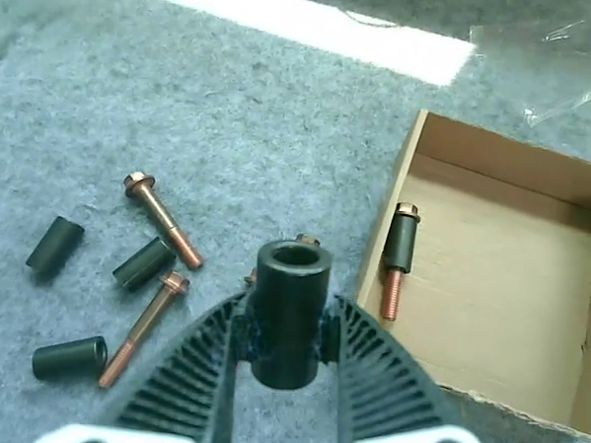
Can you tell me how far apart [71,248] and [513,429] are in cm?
28.8

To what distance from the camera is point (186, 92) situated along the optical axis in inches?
13.13

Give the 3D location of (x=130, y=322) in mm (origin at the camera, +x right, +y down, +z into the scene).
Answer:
(-100, 61, 275)

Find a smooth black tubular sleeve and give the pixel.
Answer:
[293, 268]

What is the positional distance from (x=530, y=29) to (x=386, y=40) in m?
0.122

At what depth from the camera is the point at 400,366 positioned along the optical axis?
0.092m

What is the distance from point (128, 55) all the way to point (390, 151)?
210mm

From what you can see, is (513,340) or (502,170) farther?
(502,170)

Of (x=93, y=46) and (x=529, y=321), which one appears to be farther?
(x=93, y=46)

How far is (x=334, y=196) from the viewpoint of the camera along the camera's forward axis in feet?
1.005

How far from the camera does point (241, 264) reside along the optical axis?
0.948ft

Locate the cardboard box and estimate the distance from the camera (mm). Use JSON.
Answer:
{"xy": [498, 160], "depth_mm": 292}

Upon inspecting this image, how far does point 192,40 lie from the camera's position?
0.350 metres

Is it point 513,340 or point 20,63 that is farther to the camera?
point 20,63

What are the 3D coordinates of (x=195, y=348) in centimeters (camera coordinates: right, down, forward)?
(-2.1, 2.7, 9.7)

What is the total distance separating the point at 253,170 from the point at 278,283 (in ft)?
0.712

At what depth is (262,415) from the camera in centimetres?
25.8

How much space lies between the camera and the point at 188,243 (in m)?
0.287

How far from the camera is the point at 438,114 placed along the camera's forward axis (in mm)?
273
